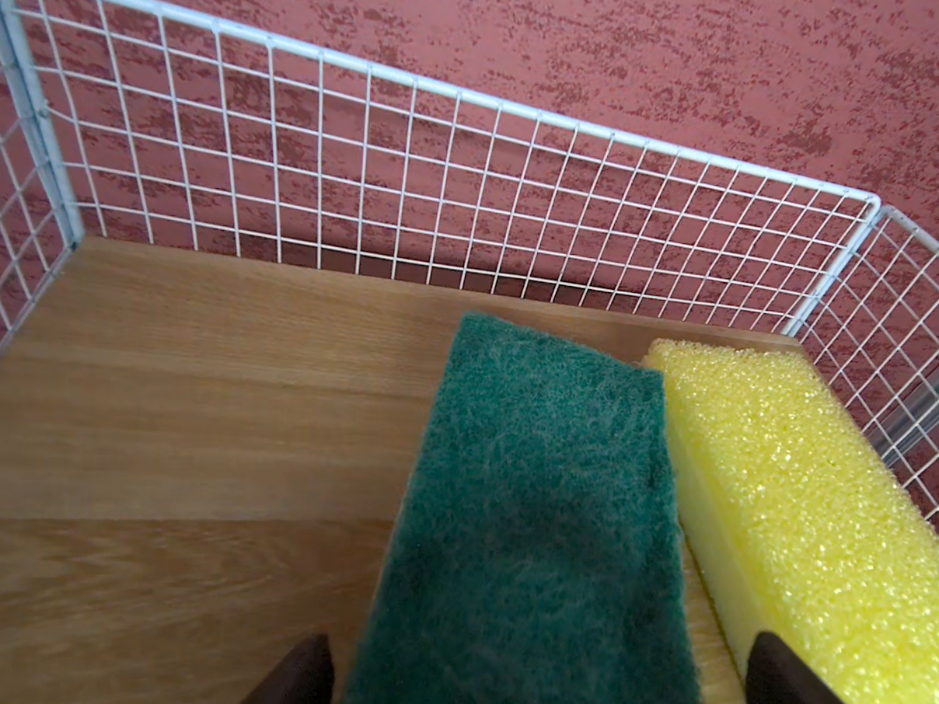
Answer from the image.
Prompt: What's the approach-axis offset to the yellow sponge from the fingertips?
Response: 0.053 metres

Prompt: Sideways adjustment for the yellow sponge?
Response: right 0.085 metres

